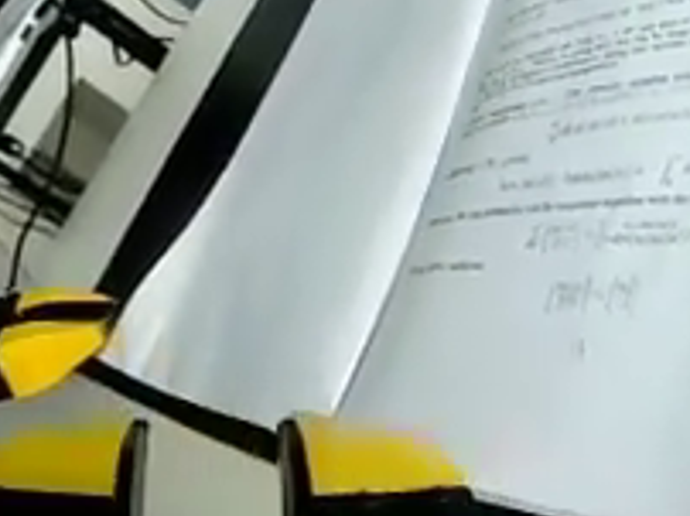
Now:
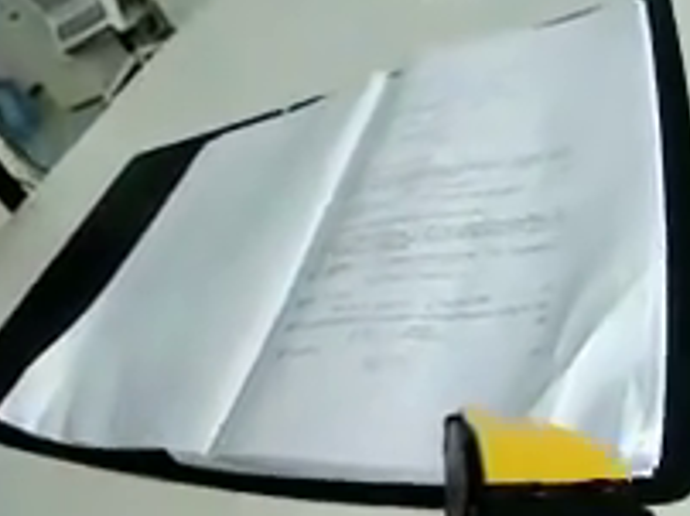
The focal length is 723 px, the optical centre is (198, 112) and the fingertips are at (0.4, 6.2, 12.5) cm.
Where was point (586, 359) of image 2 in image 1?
out of view
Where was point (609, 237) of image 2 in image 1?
out of view
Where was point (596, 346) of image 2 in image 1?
out of view
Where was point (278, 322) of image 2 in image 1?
[423, 210]
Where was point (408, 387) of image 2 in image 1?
[637, 343]
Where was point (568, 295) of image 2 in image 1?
out of view
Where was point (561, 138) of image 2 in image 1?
out of view
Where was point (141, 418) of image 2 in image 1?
[247, 361]
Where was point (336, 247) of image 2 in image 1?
[500, 77]
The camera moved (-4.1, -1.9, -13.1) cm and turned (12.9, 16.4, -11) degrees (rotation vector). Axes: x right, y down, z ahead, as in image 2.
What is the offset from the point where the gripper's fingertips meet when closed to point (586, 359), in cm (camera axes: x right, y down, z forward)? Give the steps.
Match in image 1: out of view, so can't triangulate
Depth by eye ~ 20.7 cm
Right of the camera ~ 13.0 cm
Down from the camera ~ 8.3 cm
Offset = (right, down, depth) - fingertips = (13.0, 8.3, 20.7) - (0.4, 6.2, 12.5) = (12.6, 2.1, 8.2) cm
Between the fingers? no
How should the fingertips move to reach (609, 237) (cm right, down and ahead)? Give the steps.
Match in image 1: out of view, so can't triangulate
Depth by eye ~ 24.8 cm
Right of the camera ~ 16.1 cm
Down from the camera ~ 4.9 cm
Offset = (right, down, depth) - fingertips = (16.1, 4.9, 24.8) - (0.4, 6.2, 12.5) = (15.7, -1.3, 12.3) cm
Between the fingers? no
